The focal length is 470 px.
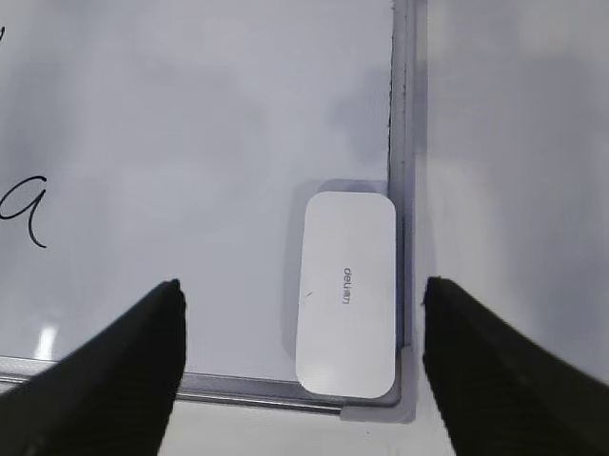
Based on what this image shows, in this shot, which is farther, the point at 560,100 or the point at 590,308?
the point at 560,100

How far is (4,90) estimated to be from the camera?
41.0 centimetres

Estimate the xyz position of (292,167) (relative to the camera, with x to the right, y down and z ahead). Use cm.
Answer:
(-1.1, -3.4, 36.5)

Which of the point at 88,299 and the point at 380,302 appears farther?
the point at 88,299

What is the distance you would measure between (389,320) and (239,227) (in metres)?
0.133

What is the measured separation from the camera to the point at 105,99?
1.302 ft

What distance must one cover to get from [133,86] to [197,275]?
0.572 feet

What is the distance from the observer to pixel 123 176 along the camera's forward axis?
0.374 metres

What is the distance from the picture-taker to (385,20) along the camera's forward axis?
0.397 metres

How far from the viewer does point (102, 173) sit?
1.232 feet

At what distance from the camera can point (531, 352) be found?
8.3 centimetres

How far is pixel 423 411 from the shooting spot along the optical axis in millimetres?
316

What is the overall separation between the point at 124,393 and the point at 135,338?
10 mm

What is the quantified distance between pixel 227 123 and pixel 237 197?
64 millimetres

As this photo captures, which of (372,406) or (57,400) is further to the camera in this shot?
(372,406)

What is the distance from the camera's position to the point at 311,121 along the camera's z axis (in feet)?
1.229

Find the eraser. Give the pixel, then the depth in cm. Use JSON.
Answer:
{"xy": [345, 294], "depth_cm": 30.3}

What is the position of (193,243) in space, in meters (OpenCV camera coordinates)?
(-0.086, 0.025, 0.355)
